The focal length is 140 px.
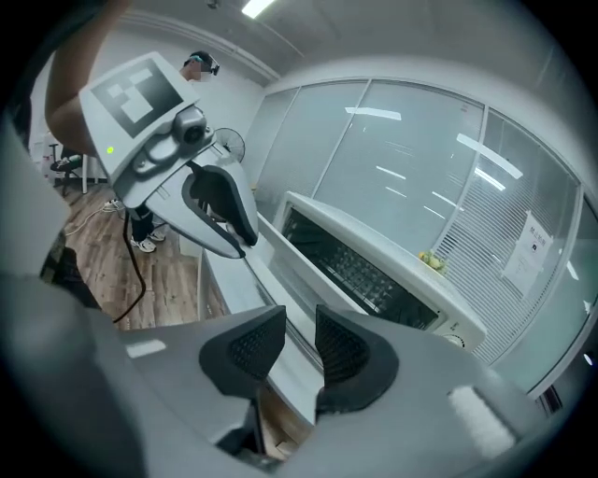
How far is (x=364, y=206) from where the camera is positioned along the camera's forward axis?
3.400 feet

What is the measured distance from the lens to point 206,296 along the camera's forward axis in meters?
0.649

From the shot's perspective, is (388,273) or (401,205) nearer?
(388,273)

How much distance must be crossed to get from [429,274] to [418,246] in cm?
81.2

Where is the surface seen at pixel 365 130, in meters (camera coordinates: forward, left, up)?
(0.984, -0.567, 0.931)

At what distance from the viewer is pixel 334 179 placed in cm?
119.9

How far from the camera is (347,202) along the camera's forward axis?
3.714ft

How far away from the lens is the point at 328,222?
0.232m

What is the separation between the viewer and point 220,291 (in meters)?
0.311

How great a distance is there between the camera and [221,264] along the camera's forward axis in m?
0.386

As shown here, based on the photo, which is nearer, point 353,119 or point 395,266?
point 395,266

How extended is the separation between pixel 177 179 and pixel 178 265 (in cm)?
144.3

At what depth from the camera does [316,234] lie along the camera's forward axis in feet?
1.356

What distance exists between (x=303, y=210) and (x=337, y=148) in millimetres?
1237

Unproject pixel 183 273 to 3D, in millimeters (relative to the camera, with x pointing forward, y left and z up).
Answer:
(1029, 1036, -316)

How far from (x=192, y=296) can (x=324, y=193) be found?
4.698 ft

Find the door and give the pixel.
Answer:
(301, 270)

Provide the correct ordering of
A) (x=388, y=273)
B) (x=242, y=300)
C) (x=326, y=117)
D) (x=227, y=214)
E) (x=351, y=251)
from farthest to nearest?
(x=326, y=117) > (x=351, y=251) > (x=242, y=300) > (x=388, y=273) > (x=227, y=214)
